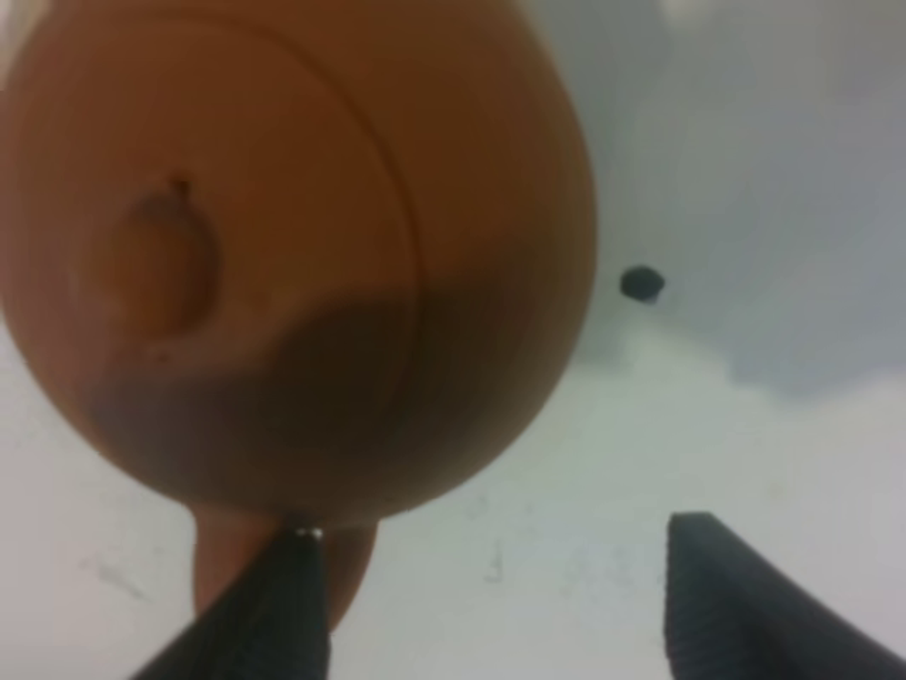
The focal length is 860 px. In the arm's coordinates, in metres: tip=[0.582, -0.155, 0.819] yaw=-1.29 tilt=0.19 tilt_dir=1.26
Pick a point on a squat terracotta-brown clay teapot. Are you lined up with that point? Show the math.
Squat terracotta-brown clay teapot: pixel (297, 223)
Spot straight below the gripper: (486, 497)
Offset right in the image ~ -0.020 m
Offset up in the image ~ 0.047 m
Image right, in the arm's axes = (cos(yaw), sin(yaw)) = (cos(-1.29), sin(-1.29)) = (0.277, -0.961)
Image up, in the arm's axes = (-sin(yaw), cos(yaw)) = (0.961, 0.277)
Move = offset right * image right + offset up * image up = -0.020 * (0.277, -0.961) + 0.047 * (0.961, 0.277) = (0.040, 0.032) m
Goal = tip + move = (0.582, -0.155) + (0.040, 0.032) = (0.622, -0.123) m
Distance to move = sqrt(0.040**2 + 0.032**2) = 0.051 m
Lined up (within 0.02 m)? 0.051 >= 0.02, so no
